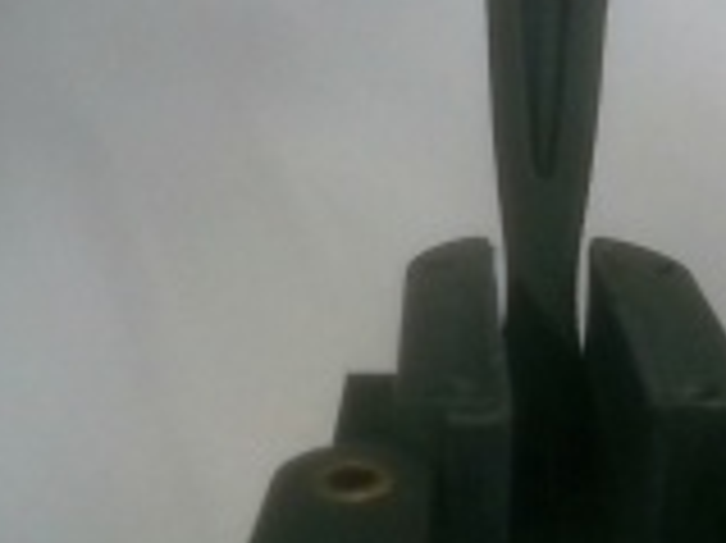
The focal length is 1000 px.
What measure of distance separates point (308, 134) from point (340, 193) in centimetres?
2.5

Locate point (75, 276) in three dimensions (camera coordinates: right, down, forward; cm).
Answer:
(-8.4, 0.1, 30.3)

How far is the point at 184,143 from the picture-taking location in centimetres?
32.5

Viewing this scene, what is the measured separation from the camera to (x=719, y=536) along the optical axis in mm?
71

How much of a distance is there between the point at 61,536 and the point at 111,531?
13mm

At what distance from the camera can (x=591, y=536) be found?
0.088 m

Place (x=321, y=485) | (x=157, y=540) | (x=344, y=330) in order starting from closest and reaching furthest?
(x=321, y=485), (x=157, y=540), (x=344, y=330)

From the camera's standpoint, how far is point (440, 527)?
0.072 m

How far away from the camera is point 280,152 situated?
1.056ft

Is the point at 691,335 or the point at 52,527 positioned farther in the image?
the point at 52,527

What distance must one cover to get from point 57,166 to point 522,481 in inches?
10.36

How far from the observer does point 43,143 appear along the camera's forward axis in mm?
326

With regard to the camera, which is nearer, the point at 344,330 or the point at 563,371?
the point at 563,371

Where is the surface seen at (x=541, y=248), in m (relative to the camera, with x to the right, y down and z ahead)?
(0.017, -0.002, 0.092)

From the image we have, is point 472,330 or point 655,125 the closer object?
point 472,330

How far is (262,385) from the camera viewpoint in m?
0.285

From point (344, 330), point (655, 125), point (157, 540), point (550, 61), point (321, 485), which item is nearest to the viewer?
point (321, 485)

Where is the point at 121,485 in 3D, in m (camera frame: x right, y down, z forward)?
(-0.064, 0.057, 0.273)

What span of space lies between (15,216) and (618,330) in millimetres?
265

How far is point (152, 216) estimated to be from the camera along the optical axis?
0.312 metres

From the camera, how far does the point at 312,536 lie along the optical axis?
63mm

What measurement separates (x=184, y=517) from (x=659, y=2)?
0.238 meters

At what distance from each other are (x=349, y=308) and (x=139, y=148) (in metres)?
0.089
